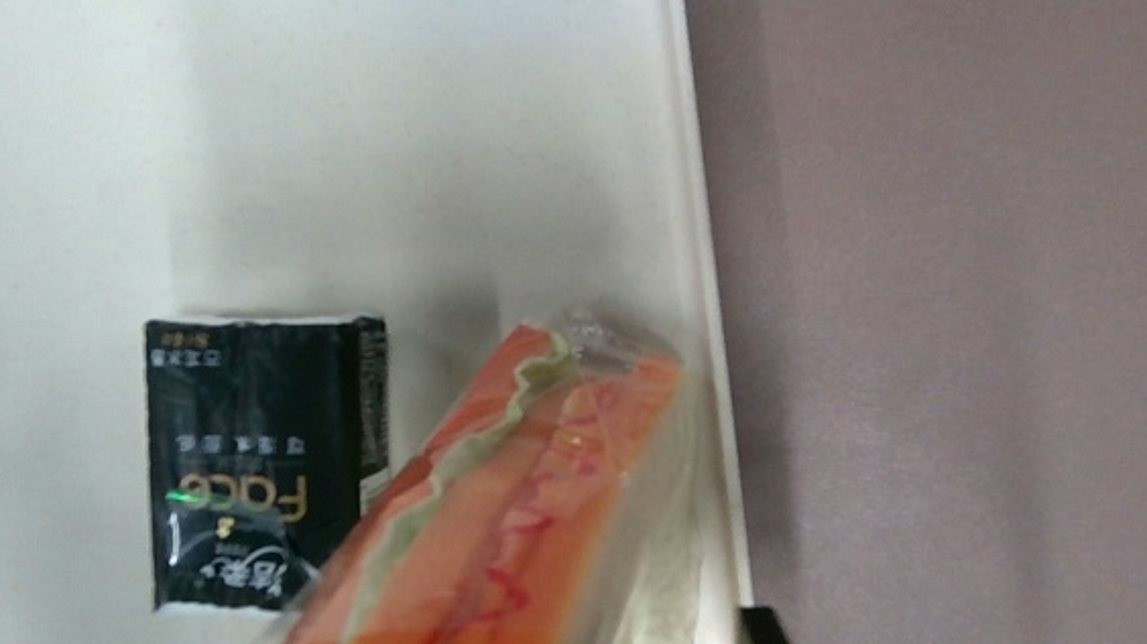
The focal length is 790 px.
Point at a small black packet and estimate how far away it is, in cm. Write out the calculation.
Position in the image: (261, 460)
Opposite edges: (266, 320), (268, 609)
Apparent size = sqrt((268 - 266)**2 + (609 - 320)**2) = 289 px
Physical size ~ 6.9 cm
Distance = focal length * physical size / apparent size = 790 * 6.9 / 289 = 18.9 cm
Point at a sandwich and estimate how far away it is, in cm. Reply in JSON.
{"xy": [497, 553], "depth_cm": 12.3}
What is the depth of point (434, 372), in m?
0.210
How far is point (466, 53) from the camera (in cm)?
20.6
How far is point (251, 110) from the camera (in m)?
0.212
